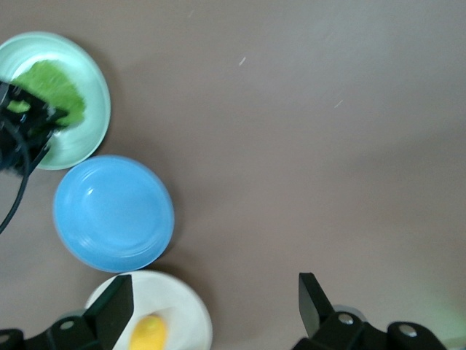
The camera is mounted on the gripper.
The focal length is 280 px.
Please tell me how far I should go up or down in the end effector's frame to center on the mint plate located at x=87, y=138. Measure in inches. Shift 3.4 inches up.
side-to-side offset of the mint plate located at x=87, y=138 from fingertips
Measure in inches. My estimate is 8.5 inches left.
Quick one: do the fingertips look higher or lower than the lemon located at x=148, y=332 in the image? The fingertips are higher in the image.
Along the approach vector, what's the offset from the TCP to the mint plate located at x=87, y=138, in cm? Estimated 28.9 centimeters.
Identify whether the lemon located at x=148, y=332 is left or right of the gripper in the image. The lemon located at x=148, y=332? left.
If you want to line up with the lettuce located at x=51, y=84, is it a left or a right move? Left, that's it.
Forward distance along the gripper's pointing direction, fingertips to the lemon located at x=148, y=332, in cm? Around 27.2 centimeters to go.
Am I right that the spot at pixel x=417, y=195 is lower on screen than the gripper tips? No.
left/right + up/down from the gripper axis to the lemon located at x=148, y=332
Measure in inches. The in-plane displacement from the gripper axis to the lemon located at x=148, y=332 amounts to 5.1 inches left and 9.1 inches down.
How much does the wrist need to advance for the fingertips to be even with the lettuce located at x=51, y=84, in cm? Around 28.1 centimeters forward.
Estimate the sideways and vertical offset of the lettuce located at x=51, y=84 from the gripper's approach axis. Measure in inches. The gripper should go 10.4 inches left and 6.6 inches up.
